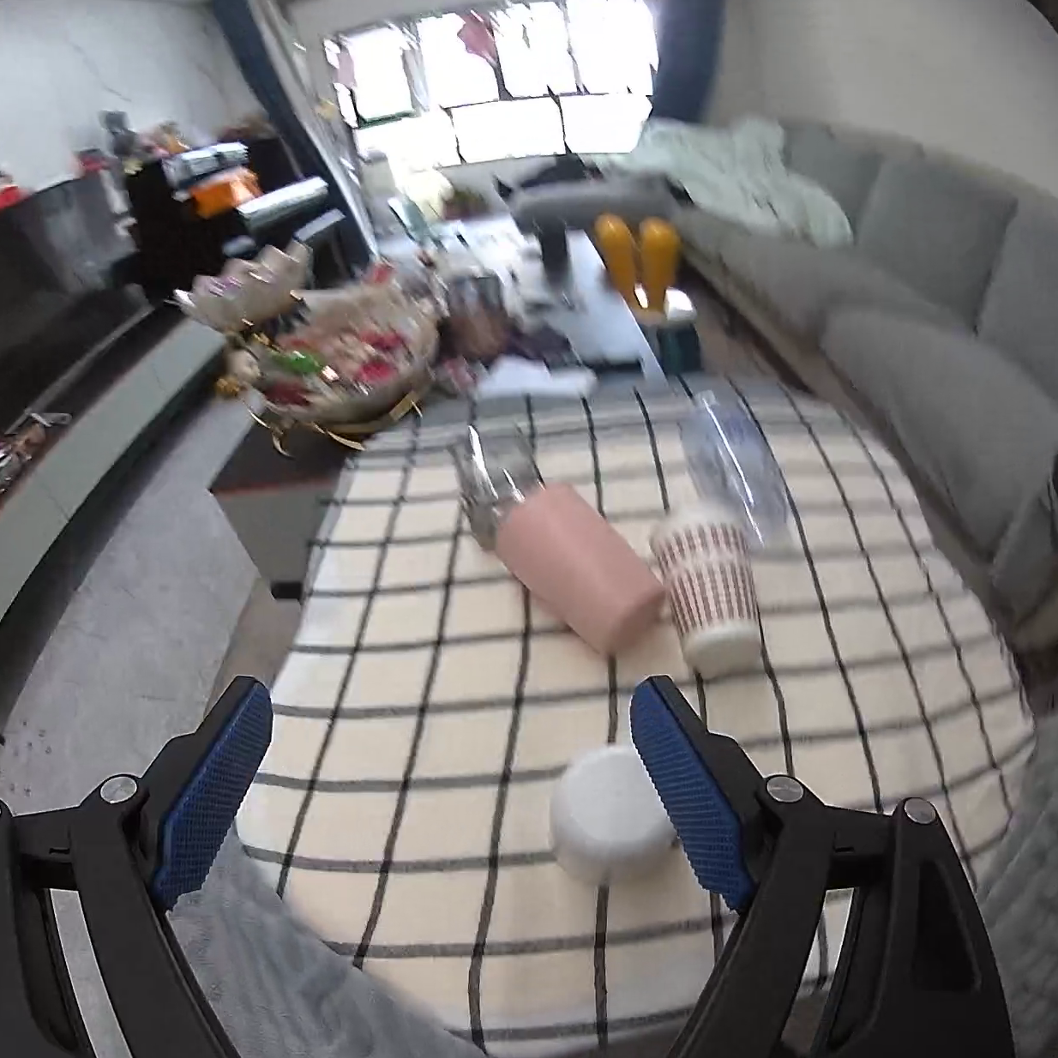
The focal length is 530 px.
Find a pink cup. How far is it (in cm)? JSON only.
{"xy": [554, 543], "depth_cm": 33.3}
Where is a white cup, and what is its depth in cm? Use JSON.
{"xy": [702, 543], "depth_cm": 30.9}
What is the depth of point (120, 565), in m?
1.33
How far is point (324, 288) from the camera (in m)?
2.75
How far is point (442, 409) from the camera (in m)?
0.59
